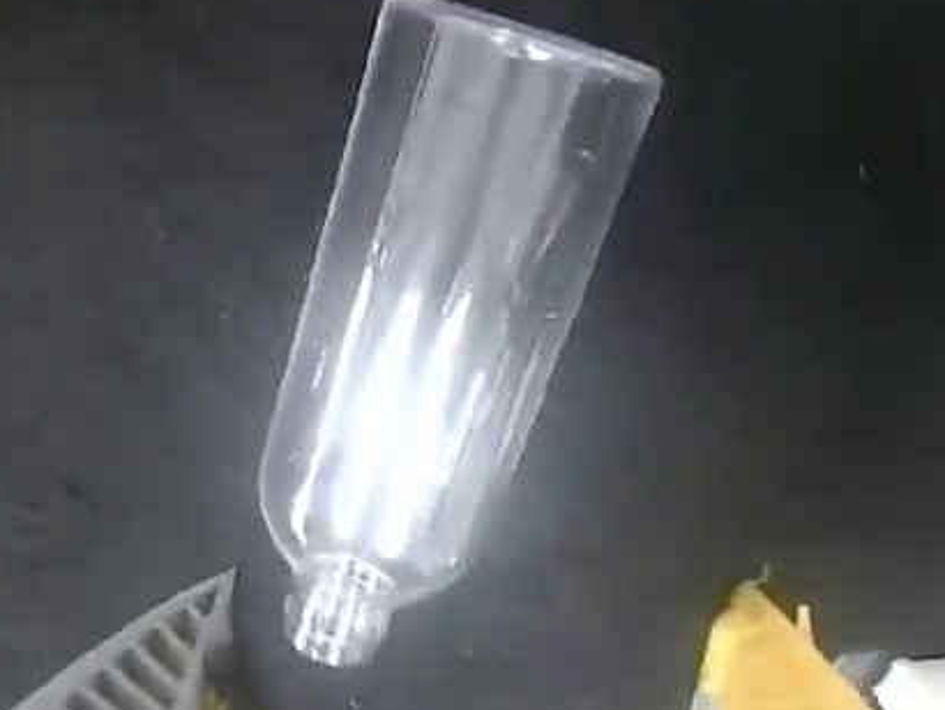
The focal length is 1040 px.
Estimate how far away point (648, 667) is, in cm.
22.8
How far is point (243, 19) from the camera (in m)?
0.181
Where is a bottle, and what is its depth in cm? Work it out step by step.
Position in the image: (448, 307)
Edges: (324, 662), (528, 27)
Span in the image = √((528 − 324)² + (662 − 27)²) = 667 px
Real span ≈ 11.6 cm
Distance from the camera = focal length × real span / span in the image = 1040 × 11.6 / 667 = 18.1 cm
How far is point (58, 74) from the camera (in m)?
0.187
